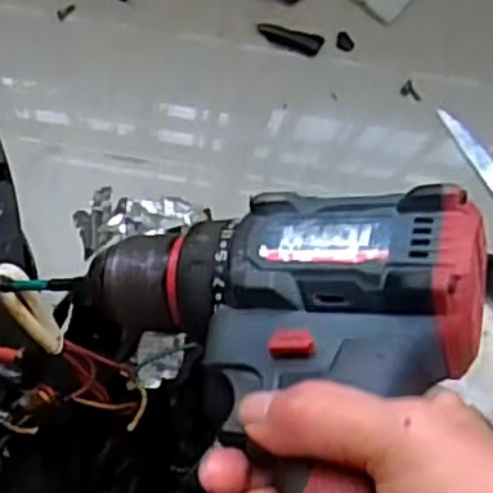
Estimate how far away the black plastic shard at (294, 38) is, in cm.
51.1
